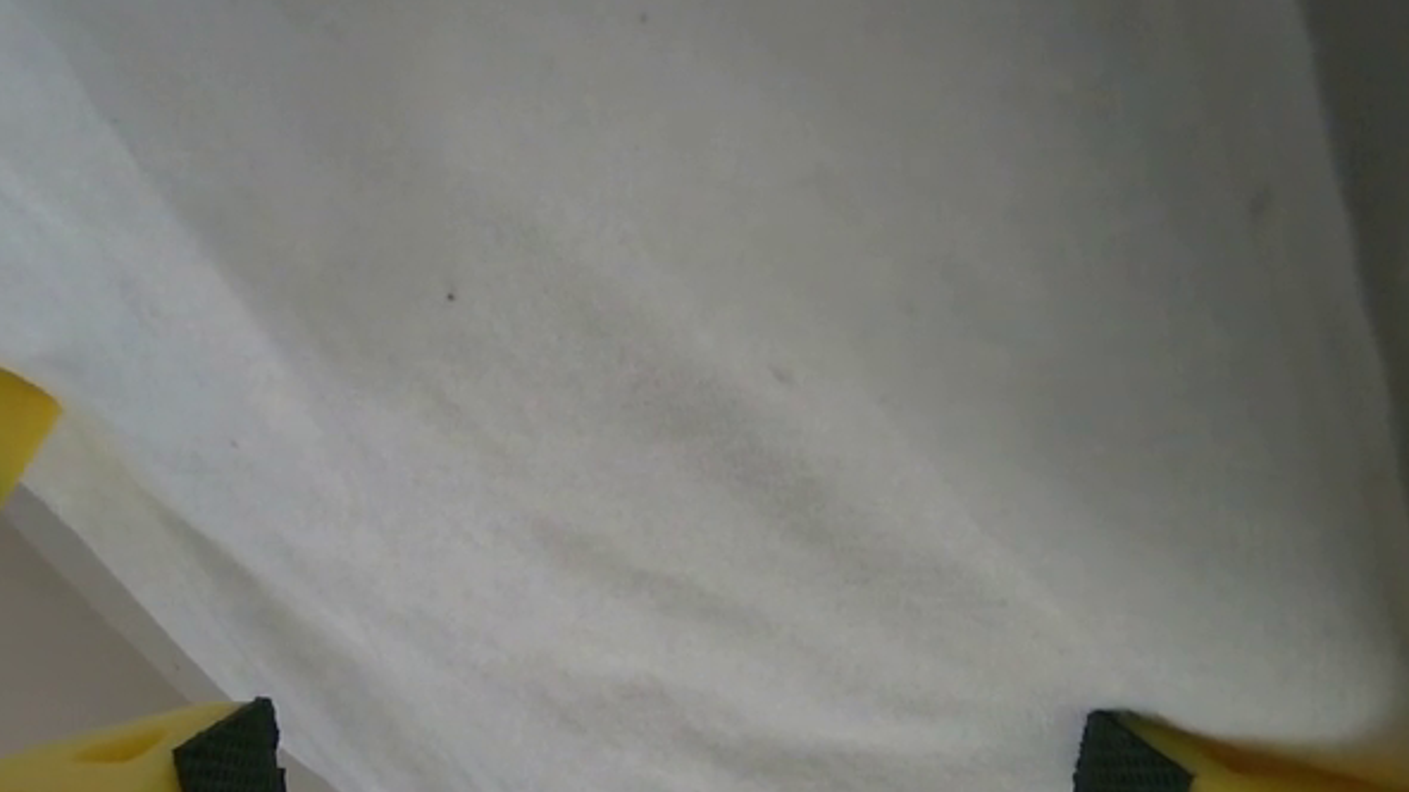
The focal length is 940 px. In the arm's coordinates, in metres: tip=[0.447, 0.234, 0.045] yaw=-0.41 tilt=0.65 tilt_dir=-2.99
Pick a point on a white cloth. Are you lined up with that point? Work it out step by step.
White cloth: at (702, 337)
Where the gripper would land if lowered straight down: (809, 559)
Offset right in the picture ≈ -0.017 m
Offset up in the picture ≈ 0.026 m
Picture right, in the arm's axes = (cos(yaw), sin(yaw)) = (cos(-0.41), sin(-0.41)) = (0.917, -0.399)
Picture up, in the arm's axes = (-sin(yaw), cos(yaw)) = (0.399, 0.917)
Move = offset right · picture right + offset up · picture up = -0.017 · (0.917, -0.399) + 0.026 · (0.399, 0.917) = (-0.005, 0.031) m
New position = tip + move = (0.447, 0.234) + (-0.005, 0.031) = (0.442, 0.265) m
Length of the move = √((-0.005)² + 0.031²) = 0.031 m
Lined up (within 0.02 m)? 0.031 ≥ 0.02, so no
